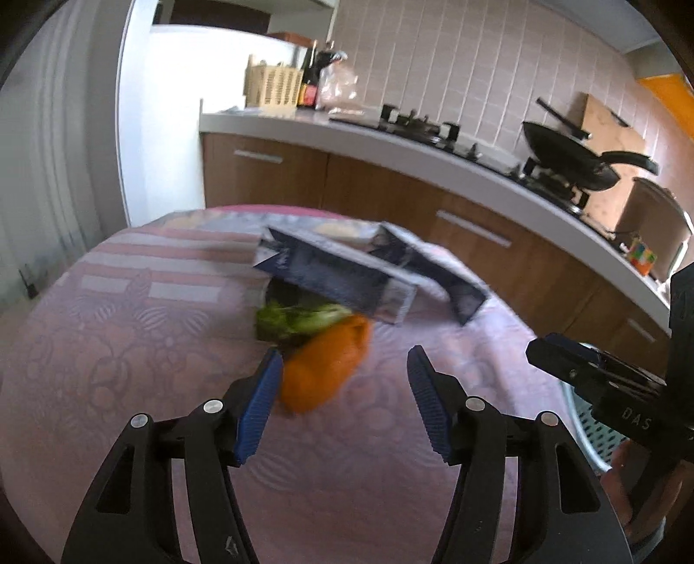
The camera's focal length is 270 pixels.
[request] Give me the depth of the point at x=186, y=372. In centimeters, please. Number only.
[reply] 16
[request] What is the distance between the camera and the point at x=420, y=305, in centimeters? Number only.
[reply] 27
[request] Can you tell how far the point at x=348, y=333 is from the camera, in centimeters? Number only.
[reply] 17
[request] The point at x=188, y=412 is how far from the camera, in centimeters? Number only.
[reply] 14
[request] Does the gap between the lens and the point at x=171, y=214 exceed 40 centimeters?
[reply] No
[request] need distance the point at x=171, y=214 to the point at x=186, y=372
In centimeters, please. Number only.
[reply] 24
